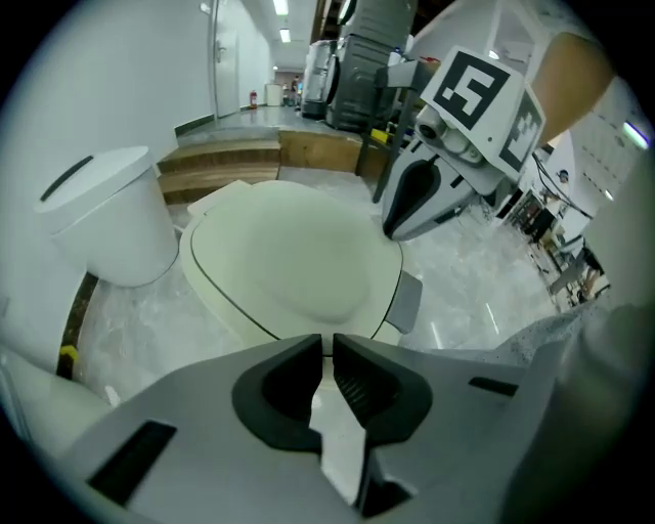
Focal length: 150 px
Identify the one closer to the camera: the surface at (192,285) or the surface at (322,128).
the surface at (192,285)
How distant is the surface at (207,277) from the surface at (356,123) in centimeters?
about 174.5 cm
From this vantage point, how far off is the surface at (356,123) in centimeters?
about 118.2 cm
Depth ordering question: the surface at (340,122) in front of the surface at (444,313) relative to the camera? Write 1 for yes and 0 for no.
0
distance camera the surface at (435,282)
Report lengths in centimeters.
about 68.8 cm
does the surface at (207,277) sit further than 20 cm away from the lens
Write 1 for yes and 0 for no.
0
